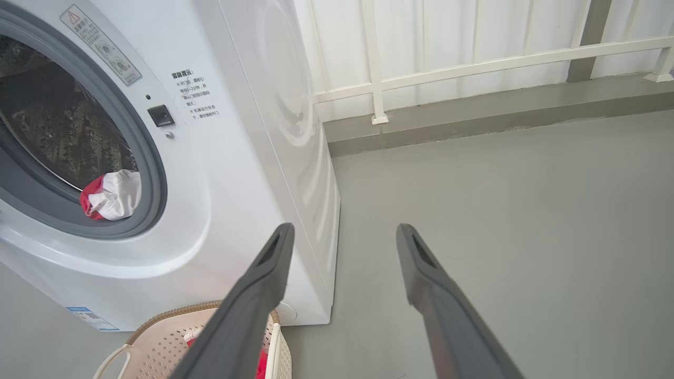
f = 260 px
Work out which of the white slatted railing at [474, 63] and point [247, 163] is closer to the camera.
I'd say point [247, 163].
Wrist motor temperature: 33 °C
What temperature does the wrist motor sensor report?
The wrist motor sensor reports 33 °C.
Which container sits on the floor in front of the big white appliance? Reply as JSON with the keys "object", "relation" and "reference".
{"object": "basket", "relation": "in front of", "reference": "washing machine"}
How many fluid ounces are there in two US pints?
32 fluid ounces
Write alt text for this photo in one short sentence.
A gripper points down at a grey floor beside a white front-loading washing machine and a laundry basket.
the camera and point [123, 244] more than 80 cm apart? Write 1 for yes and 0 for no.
0
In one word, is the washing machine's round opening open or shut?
Open
